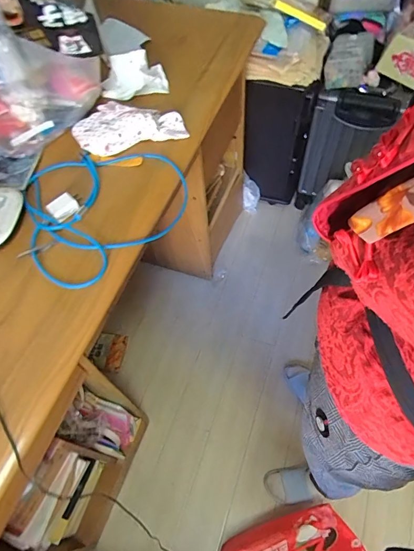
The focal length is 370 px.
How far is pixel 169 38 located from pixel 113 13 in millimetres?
147

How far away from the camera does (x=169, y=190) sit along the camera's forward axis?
74.5 cm

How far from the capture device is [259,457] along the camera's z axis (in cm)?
115.1

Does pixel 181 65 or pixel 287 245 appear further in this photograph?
pixel 287 245

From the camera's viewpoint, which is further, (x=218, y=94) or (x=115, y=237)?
(x=218, y=94)

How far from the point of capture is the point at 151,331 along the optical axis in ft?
4.584

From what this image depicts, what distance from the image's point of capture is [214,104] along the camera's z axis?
90.5cm

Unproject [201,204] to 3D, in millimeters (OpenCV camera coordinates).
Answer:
(-15, -215, 1163)

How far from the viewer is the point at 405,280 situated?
0.684 feet

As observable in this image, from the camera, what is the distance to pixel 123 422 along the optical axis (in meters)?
1.033

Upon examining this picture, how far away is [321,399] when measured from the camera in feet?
1.502

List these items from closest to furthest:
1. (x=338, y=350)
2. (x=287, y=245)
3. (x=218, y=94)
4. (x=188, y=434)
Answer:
(x=338, y=350) < (x=218, y=94) < (x=188, y=434) < (x=287, y=245)

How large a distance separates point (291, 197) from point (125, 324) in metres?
0.904

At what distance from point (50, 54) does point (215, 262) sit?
0.971 m

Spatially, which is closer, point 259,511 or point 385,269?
point 385,269

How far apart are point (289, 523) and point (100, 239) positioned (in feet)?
2.803

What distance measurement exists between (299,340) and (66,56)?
3.528ft

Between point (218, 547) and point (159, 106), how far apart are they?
1198 mm

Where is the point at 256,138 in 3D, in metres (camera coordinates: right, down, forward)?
(0.189, -0.506, 1.415)

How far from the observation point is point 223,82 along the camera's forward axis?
3.086 ft

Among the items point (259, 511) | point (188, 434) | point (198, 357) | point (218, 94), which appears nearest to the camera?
point (218, 94)

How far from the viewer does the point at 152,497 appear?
106.7 cm

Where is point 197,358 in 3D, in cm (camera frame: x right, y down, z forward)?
(-3.4, 31.6, 134.0)
